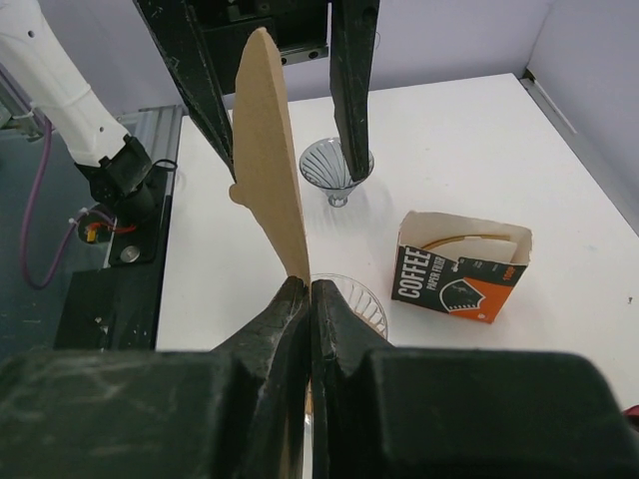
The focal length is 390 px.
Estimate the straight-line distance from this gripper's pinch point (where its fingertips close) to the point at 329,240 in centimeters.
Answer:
44.7

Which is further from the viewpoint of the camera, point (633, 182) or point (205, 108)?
point (633, 182)

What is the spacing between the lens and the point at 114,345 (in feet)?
1.684

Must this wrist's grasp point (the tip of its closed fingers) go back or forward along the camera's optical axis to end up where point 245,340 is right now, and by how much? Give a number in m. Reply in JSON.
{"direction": "back", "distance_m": 0.065}

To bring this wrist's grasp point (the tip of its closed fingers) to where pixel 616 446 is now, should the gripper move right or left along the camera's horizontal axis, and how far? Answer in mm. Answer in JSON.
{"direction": "right", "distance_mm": 25}

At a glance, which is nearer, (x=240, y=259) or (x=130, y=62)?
(x=240, y=259)

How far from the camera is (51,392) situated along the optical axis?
31 mm

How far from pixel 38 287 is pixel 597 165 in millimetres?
916

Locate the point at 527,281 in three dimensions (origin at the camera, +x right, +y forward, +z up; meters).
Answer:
(0.289, 0.535, -0.062)

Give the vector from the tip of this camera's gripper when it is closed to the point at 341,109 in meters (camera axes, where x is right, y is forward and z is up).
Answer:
(0.016, 0.059, 0.086)

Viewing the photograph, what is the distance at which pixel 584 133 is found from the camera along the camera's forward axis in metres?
0.702

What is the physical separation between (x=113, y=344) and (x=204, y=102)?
44.4 centimetres

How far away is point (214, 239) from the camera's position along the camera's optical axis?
611 millimetres

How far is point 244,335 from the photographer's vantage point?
88 millimetres

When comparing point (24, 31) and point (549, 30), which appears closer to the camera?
point (24, 31)

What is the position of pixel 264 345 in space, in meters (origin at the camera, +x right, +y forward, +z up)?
(-0.011, 0.081, -0.023)

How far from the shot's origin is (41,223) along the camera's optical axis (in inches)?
25.60

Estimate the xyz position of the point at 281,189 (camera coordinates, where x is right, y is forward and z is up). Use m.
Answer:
(-0.013, 0.145, 0.018)

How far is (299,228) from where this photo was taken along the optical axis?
140mm

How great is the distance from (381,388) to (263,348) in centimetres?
5.2

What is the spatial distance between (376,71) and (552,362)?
0.860 metres

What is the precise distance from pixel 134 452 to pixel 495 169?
0.722 meters

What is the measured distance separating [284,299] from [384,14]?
75.3 centimetres

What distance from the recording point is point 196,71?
17.9cm

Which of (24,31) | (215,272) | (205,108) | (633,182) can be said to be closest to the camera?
(205,108)

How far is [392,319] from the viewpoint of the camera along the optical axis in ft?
1.686

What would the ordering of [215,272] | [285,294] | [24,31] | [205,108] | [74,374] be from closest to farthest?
1. [74,374]
2. [285,294]
3. [205,108]
4. [24,31]
5. [215,272]
